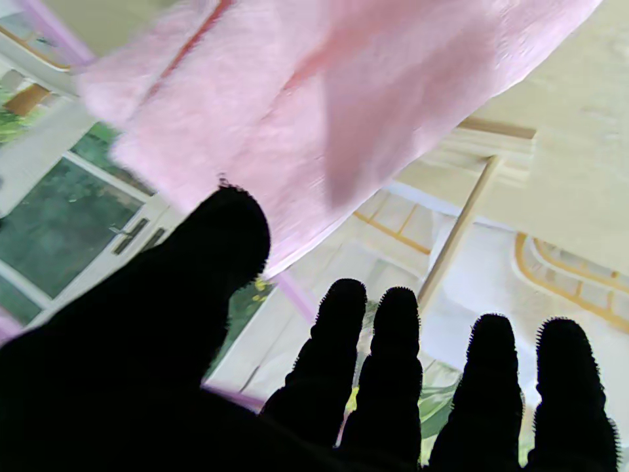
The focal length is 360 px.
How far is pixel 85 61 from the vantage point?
76.4 cm

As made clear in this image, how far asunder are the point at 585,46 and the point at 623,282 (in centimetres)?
31.3

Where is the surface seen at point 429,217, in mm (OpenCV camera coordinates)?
(179, -28, 543)

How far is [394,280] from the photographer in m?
0.536

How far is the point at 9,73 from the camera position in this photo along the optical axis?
85.1cm

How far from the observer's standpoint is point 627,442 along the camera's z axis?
377 mm

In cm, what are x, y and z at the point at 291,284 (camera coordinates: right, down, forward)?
(-3.5, 7.6, 56.8)

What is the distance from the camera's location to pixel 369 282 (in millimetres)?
544

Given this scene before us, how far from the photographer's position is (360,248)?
1.870 feet

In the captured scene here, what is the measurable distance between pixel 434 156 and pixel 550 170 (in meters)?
0.115

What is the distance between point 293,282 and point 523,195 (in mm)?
345

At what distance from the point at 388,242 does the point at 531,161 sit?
0.870 ft

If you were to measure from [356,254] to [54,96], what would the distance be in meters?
0.737

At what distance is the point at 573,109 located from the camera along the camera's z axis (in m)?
0.265

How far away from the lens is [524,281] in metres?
0.488

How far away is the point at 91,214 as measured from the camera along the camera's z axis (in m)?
0.664

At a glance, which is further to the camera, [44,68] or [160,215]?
[44,68]

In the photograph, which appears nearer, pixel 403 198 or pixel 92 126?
pixel 403 198

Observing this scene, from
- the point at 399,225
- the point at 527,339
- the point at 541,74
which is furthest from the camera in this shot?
the point at 399,225

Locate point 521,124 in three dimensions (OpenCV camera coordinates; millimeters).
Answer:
(184, -99, 303)

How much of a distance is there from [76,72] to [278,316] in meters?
0.724

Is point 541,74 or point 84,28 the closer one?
point 541,74

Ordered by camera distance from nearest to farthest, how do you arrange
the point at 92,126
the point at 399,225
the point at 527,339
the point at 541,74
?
the point at 541,74, the point at 527,339, the point at 399,225, the point at 92,126
